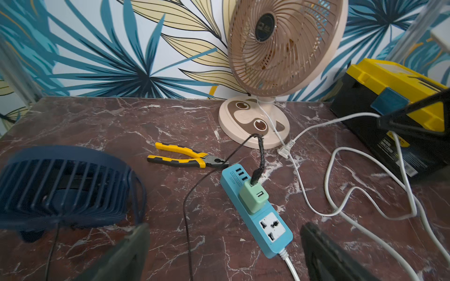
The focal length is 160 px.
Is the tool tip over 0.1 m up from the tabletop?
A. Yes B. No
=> A.
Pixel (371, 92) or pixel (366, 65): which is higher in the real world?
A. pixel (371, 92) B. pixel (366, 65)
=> B.
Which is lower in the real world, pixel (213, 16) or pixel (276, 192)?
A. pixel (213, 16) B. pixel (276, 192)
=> B.
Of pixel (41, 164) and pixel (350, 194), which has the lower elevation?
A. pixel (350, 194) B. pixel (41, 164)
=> A.
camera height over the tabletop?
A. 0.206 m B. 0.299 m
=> B.
